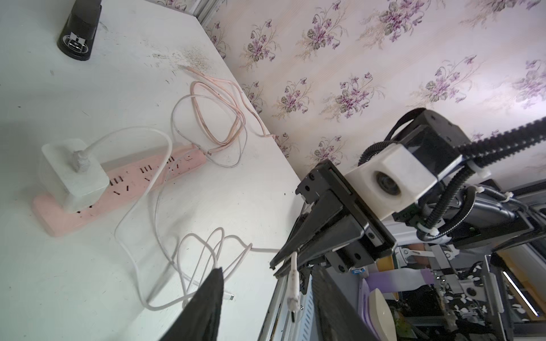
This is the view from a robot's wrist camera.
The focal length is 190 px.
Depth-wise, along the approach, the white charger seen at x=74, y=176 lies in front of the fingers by 4 inches.
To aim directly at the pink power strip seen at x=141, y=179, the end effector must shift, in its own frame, down.
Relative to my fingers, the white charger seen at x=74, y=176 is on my left.
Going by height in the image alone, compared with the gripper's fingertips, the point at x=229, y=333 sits lower.
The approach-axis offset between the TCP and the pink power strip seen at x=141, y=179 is 7 inches.
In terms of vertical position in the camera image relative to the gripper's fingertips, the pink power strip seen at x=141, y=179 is further up.
